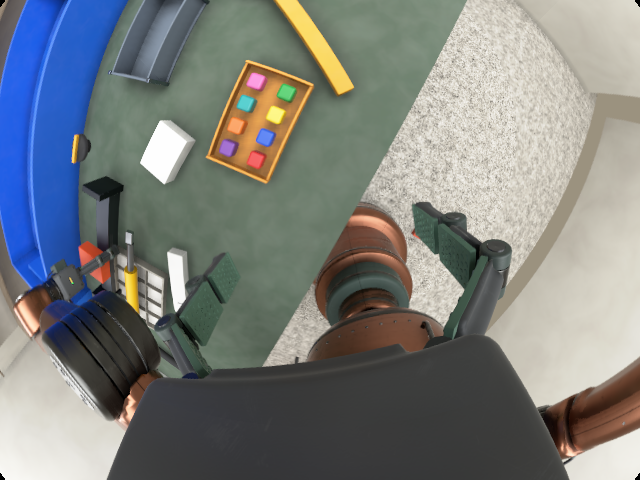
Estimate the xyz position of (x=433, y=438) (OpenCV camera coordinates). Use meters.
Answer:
(0.017, 0.030, 0.024)

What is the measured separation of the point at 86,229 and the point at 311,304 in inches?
50.64

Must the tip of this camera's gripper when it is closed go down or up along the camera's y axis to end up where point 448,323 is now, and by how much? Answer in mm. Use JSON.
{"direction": "down", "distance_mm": 24}

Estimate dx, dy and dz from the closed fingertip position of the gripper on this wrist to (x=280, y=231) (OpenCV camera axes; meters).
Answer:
(-0.075, -0.018, 0.276)

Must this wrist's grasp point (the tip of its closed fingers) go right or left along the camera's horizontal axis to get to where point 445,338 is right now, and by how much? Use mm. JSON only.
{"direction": "right", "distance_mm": 30}

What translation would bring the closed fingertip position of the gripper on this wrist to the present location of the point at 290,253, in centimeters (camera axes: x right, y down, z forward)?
(-5.8, 2.4, 29.6)

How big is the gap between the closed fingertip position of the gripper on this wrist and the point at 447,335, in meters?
0.117

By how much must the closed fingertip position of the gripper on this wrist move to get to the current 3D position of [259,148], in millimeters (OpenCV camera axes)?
(-103, -158, 206)

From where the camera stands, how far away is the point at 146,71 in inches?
11.64

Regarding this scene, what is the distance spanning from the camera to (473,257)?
92 millimetres

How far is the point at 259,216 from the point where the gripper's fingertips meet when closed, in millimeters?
290

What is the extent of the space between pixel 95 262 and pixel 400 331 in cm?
66.1

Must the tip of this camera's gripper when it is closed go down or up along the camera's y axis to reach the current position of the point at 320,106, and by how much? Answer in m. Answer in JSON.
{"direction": "up", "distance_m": 0.221}

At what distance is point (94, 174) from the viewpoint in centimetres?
38.4

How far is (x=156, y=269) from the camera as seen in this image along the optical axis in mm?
485

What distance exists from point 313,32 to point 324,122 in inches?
6.14

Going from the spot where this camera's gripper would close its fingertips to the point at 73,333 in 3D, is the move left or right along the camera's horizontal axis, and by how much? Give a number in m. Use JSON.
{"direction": "left", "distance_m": 0.199}

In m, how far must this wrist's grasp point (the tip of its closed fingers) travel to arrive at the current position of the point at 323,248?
0.290

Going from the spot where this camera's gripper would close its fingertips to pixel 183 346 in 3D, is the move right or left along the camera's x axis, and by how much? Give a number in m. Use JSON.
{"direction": "left", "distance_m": 0.060}

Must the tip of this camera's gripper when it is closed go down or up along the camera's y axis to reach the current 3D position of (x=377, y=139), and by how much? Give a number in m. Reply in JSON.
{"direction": "up", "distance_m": 0.172}
